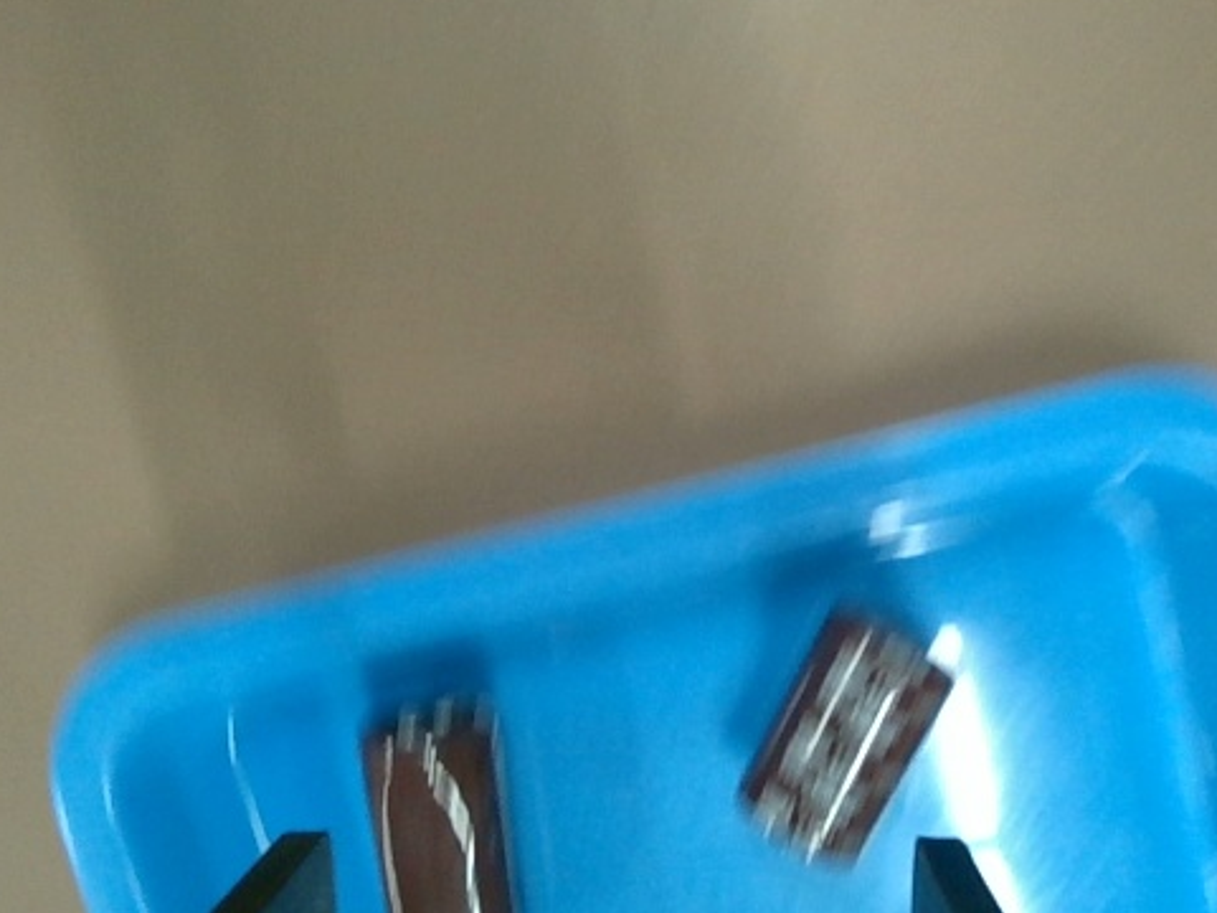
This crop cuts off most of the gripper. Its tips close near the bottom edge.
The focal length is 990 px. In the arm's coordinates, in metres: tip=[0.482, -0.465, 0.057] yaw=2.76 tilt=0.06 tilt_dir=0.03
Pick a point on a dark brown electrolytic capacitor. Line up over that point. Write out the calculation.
Dark brown electrolytic capacitor: pixel (865, 701)
Going straight down, the gripper lands at: (653, 766)
Offset right in the image ≈ 0.044 m
Offset up in the image ≈ 0.024 m
Image right, in the arm's axes = (cos(yaw), sin(yaw)) = (cos(2.76), sin(2.76)) = (-0.928, 0.372)
Image up, in the arm's axes = (-sin(yaw), cos(yaw)) = (-0.372, -0.928)
Move = offset right * image right + offset up * image up = 0.044 * (-0.928, 0.372) + 0.024 * (-0.372, -0.928) = (-0.050, -0.006) m
Target = tip + move = (0.482, -0.465) + (-0.050, -0.006) = (0.432, -0.471) m
Distance to move = sqrt((-0.050)^2 + (-0.006)^2) = 0.050 m
Lined up before moving (within 0.02 m)? 0.050 >= 0.02, so no
